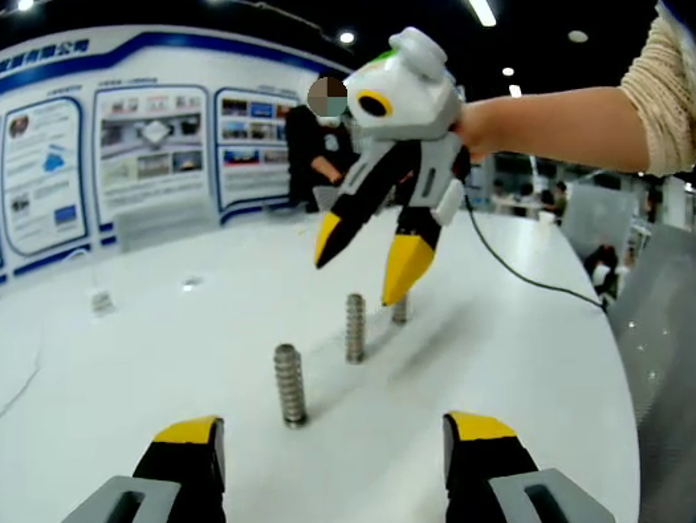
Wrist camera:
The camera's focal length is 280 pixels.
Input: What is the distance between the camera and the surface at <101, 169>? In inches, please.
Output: 51.5
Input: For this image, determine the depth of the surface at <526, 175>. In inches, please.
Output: 145.8
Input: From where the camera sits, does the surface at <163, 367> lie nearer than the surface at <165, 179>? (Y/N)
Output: Y
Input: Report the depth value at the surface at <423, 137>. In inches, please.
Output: 7.8
